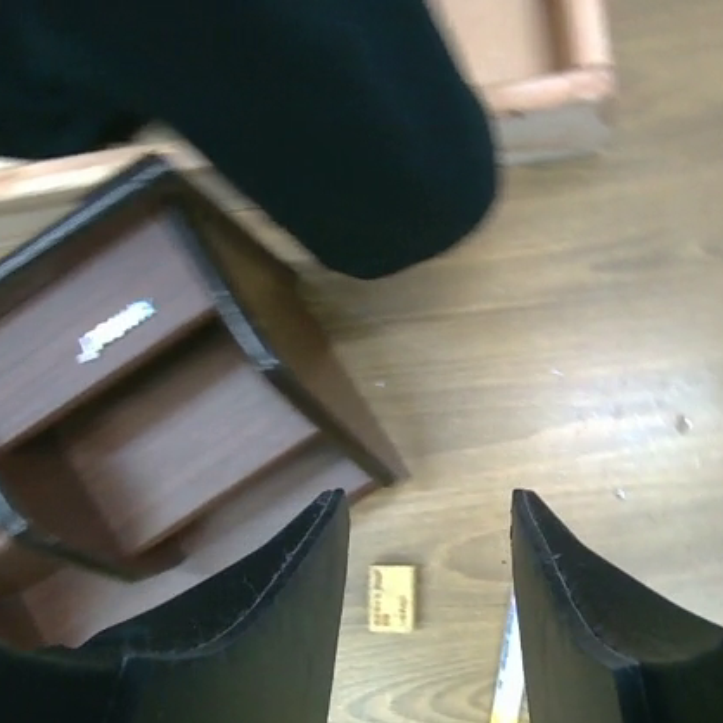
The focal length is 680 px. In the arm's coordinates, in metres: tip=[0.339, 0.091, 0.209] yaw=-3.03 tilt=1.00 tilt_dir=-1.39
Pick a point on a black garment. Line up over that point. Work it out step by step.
Black garment: pixel (334, 108)
Spot straight below the gripper: (486, 506)
Gap right in the picture ≈ -0.027 m
Gap up in the picture ≈ 0.103 m
Picture right, in the arm's axes = (cos(yaw), sin(yaw)) = (cos(-3.03), sin(-3.03)) = (-0.994, -0.111)
Picture up, in the arm's axes = (-sin(yaw), cos(yaw)) = (0.111, -0.994)
Move = gap right × picture right + gap up × picture up = -0.027 × (-0.994, -0.111) + 0.103 × (0.111, -0.994) = (0.038, -0.099) m
New position = tip + move = (0.339, 0.091) + (0.038, -0.099) = (0.377, -0.008) m
Distance to move = √(0.038² + (-0.099)²) = 0.106 m
Lined up before the move (within 0.02 m)? 0.106 ≥ 0.02, so no
